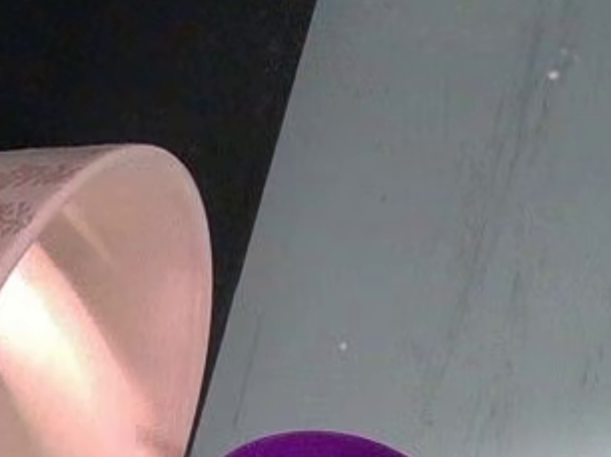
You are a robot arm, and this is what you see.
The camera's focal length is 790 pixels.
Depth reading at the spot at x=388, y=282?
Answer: 80.2 cm
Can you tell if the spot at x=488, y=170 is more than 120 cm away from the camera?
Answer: nope
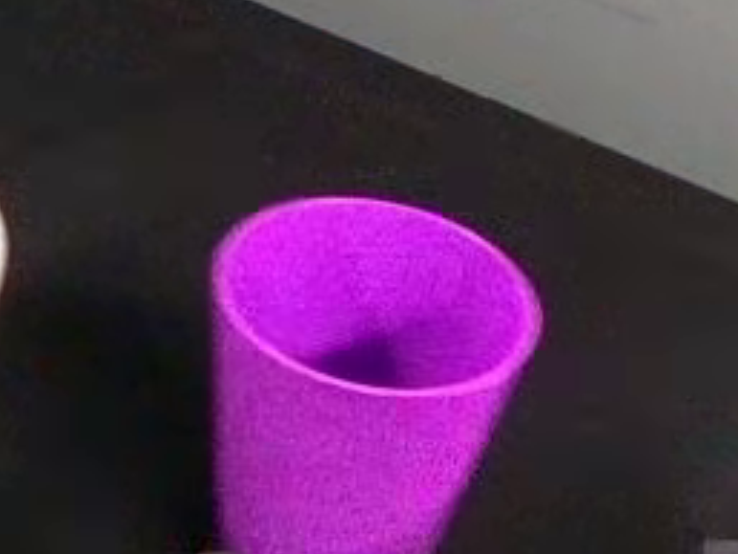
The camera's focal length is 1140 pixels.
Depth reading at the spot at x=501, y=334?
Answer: 23.6 cm
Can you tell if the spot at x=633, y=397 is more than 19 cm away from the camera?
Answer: yep
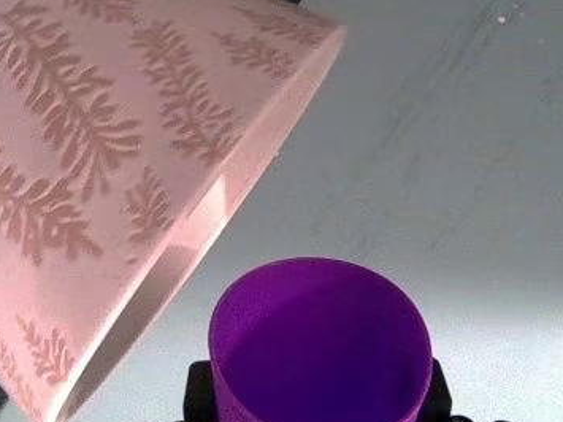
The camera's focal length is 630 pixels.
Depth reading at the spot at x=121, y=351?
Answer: 20.7 cm
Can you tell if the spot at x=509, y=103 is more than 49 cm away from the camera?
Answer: yep
